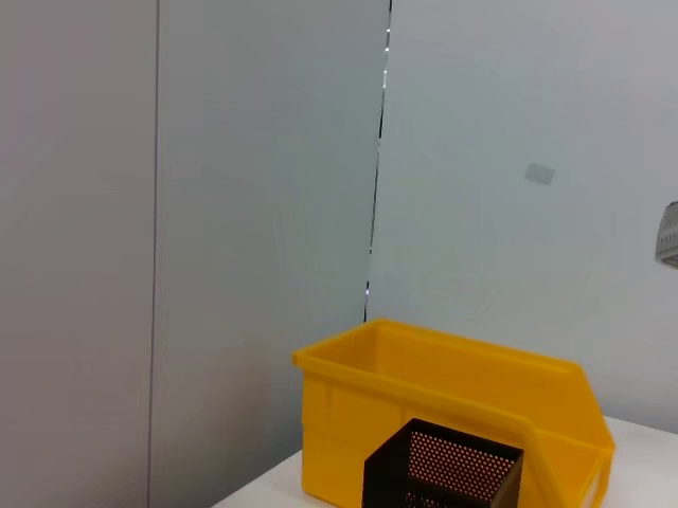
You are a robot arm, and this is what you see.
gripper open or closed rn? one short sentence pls Can't tell, no gripper fingers are clearly in view.
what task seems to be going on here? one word Unclear
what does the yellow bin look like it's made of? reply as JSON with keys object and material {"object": "yellow bin", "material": "plastic"}
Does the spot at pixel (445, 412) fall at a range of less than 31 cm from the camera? nope
